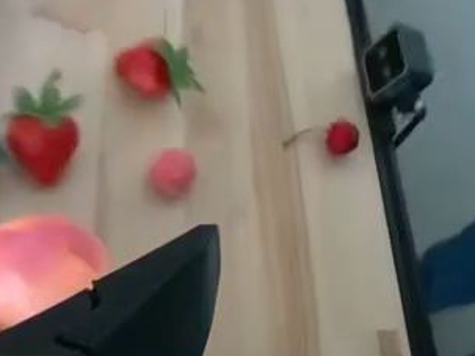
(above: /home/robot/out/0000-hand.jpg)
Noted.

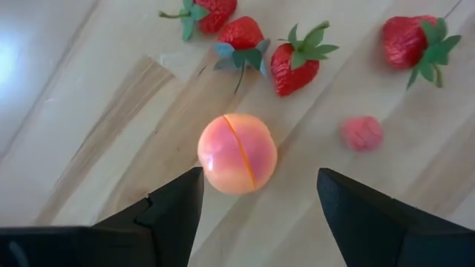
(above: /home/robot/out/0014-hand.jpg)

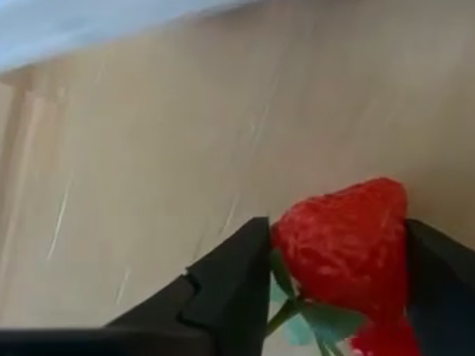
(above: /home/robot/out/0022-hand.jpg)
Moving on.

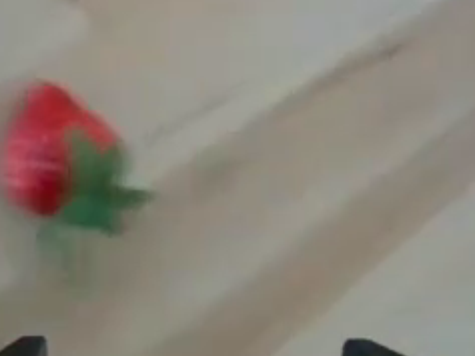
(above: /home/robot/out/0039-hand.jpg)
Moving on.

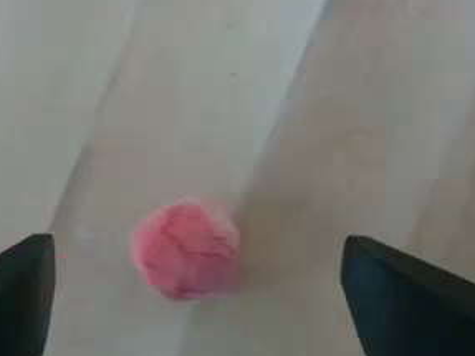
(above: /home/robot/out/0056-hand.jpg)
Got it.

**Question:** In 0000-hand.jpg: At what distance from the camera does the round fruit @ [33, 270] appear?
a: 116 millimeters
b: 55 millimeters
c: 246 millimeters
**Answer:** c

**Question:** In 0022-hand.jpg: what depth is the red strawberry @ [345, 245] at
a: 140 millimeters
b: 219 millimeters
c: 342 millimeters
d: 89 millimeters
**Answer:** d

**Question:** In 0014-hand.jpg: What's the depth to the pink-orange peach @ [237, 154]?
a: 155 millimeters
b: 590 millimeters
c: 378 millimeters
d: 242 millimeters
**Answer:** a

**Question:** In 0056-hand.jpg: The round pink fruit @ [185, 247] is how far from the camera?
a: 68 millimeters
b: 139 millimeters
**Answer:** b

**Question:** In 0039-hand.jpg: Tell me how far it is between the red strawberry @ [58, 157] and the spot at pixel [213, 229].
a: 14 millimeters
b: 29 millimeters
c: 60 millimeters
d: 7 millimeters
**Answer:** c

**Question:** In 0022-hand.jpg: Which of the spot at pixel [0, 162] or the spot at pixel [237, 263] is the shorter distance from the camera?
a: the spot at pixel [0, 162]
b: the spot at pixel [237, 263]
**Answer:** b

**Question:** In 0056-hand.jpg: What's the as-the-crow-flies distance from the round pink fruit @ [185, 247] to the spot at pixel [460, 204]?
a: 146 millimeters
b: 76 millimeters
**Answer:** b

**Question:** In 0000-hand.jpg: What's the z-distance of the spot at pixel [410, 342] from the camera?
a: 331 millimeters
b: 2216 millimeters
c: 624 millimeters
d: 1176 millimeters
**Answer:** a

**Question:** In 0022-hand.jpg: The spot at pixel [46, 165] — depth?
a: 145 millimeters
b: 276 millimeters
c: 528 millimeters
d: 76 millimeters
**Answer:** a

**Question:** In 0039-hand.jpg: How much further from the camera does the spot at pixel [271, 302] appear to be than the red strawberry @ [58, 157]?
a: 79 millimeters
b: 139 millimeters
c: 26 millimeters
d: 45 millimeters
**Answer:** d

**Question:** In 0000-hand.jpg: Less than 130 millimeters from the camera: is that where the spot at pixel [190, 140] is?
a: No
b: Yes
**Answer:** a

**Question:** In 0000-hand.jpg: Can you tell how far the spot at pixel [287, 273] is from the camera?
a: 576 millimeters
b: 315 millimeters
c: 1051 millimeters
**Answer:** b

